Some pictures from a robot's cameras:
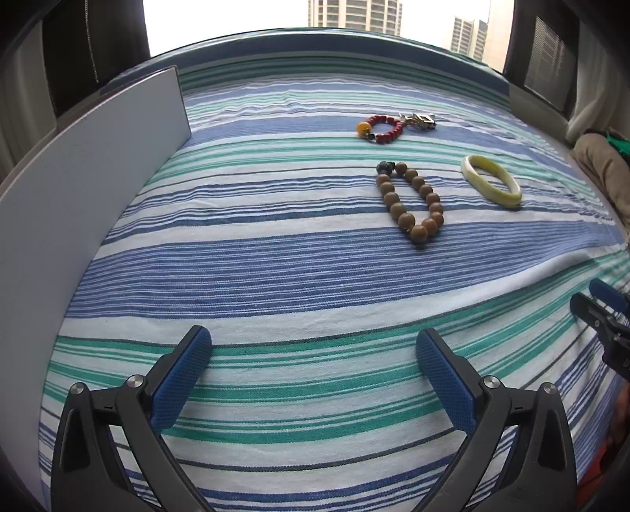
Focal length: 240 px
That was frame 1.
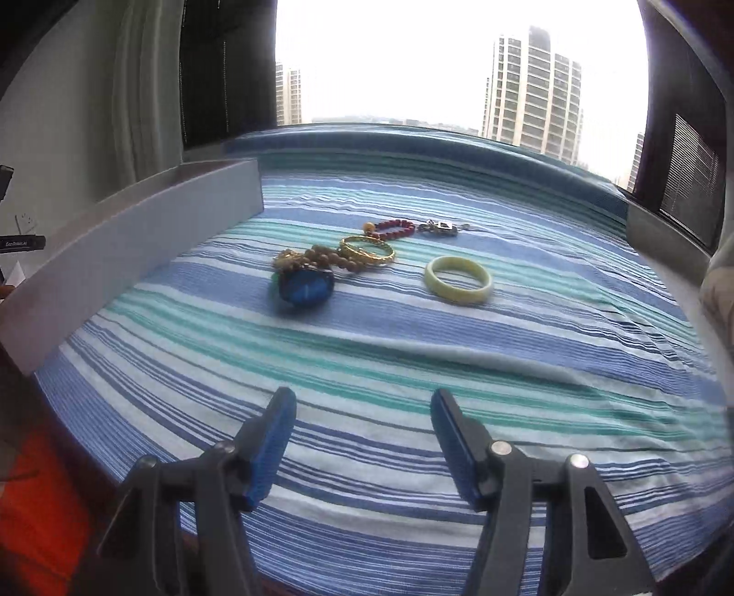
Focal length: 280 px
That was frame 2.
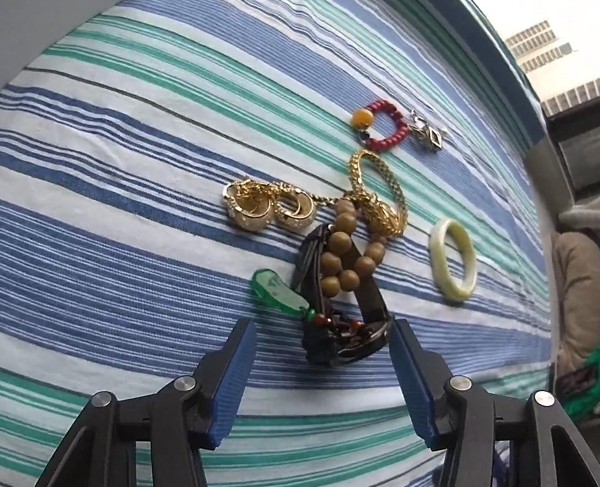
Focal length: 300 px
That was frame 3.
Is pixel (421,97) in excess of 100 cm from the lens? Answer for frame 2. no
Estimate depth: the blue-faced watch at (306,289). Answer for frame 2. 24.8 cm
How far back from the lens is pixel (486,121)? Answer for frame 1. 35.4 cm
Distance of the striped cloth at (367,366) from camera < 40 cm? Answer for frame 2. yes
